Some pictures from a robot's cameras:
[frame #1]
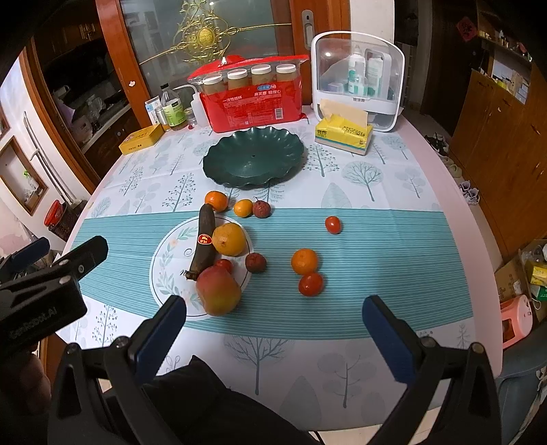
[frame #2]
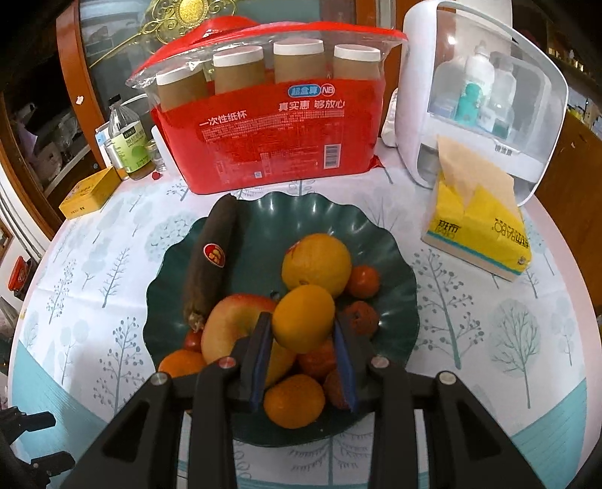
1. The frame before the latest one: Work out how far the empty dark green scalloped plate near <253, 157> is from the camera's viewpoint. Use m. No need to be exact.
The camera's distance to the empty dark green scalloped plate near <253, 157> comes out to 0.48 metres.
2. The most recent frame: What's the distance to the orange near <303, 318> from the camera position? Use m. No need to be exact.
The orange near <303, 318> lies at roughly 0.10 metres from the camera.
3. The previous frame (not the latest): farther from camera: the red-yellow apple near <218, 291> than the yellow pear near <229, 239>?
no
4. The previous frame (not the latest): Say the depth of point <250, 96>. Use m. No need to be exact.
Point <250, 96> has a depth from the camera of 0.49 metres.
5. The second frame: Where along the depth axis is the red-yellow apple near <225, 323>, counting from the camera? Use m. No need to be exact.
The distance between the lens and the red-yellow apple near <225, 323> is 0.13 metres.
